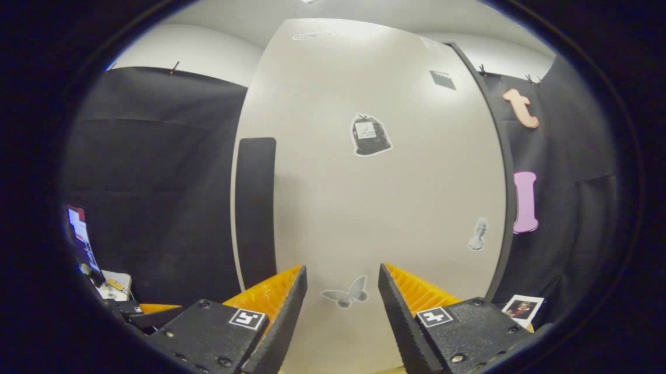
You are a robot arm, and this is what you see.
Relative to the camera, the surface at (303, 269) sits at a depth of 5 inches.
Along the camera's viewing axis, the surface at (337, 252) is 7 inches out.
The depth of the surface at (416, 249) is 7 inches.
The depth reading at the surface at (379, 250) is 7 inches.
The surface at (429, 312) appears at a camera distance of 2 inches.
